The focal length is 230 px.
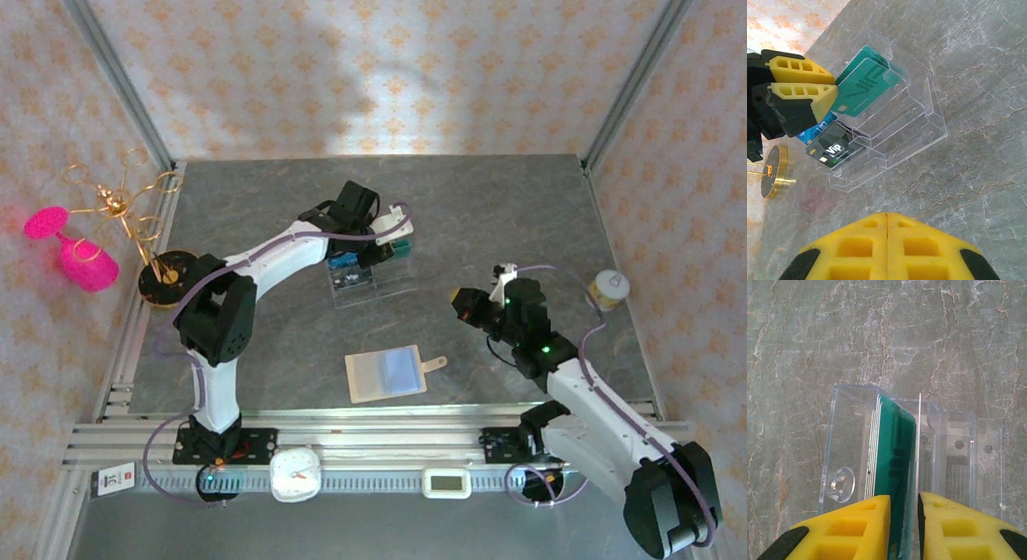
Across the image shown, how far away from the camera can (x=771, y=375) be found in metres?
0.26

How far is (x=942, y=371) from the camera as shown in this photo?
0.21 metres

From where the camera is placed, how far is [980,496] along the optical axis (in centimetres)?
17.7

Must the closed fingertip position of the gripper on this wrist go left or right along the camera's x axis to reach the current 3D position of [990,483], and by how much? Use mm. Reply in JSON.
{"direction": "right", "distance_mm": 76}

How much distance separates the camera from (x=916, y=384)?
211 millimetres

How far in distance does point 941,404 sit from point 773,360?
18.9cm

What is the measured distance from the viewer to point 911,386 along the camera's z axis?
0.21 metres

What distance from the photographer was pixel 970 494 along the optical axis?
0.18m

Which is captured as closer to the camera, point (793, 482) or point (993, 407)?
point (993, 407)

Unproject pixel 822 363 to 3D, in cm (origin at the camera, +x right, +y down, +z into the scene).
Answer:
(-6.7, -5.9, 24.2)

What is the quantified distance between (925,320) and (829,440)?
0.15 metres

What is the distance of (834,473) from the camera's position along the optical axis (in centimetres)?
21.3

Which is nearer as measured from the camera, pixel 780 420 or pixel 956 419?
pixel 956 419

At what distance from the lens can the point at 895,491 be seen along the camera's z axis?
11.8 centimetres

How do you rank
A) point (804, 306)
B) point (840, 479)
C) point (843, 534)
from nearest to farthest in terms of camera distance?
point (843, 534)
point (840, 479)
point (804, 306)

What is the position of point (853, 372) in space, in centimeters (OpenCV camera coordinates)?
(-3.3, -4.7, 23.0)

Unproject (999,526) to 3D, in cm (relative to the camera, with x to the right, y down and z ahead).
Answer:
(3.2, 3.0, 6.3)

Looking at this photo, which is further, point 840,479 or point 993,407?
point 840,479

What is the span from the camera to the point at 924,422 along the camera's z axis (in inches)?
7.84

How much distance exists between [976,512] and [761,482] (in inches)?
8.71

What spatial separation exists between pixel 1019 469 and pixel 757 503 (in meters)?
0.24

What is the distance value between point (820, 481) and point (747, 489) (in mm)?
80

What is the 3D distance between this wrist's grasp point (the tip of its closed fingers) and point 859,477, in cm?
11.8

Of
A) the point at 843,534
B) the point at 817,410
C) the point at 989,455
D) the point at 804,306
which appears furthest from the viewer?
the point at 804,306

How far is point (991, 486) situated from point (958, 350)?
12.1 centimetres

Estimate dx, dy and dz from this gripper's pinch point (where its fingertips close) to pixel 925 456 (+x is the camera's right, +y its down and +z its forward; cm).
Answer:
(2.6, -0.4, 9.8)

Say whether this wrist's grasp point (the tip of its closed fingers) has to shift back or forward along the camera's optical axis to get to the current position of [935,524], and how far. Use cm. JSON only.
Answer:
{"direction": "back", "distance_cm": 2.8}
